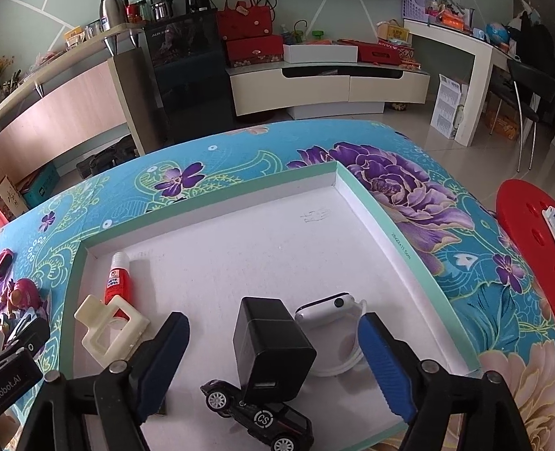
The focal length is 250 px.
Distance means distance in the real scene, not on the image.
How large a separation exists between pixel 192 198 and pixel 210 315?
11.4 centimetres

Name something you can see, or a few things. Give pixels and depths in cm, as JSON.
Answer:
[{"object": "shallow white cardboard box", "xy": [412, 256], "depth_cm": 17.2}, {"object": "black toy car", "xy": [261, 418], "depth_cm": 10.3}, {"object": "white smartwatch", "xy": [326, 311], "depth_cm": 14.1}, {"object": "black cube charger", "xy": [273, 351], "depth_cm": 10.1}]

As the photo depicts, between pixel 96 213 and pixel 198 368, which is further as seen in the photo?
pixel 96 213

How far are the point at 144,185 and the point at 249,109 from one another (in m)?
1.062

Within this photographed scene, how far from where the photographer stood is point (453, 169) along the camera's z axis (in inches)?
42.49

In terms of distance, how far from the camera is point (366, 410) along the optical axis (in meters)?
0.122

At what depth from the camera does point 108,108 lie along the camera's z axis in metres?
1.047

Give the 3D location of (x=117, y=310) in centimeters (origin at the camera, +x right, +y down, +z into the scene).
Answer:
(-12.0, 6.1, 15.2)

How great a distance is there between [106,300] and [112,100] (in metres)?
1.363

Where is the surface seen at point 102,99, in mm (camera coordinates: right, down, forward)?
(-936, -713, 995)

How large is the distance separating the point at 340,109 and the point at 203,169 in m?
1.340

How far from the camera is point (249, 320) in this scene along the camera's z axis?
124 millimetres

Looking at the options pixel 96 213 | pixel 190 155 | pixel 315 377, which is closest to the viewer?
pixel 315 377

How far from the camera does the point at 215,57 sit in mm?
938

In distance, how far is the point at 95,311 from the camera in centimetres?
14.1

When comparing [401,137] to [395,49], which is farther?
[395,49]

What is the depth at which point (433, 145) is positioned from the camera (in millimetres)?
1228

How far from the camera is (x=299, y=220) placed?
239 millimetres
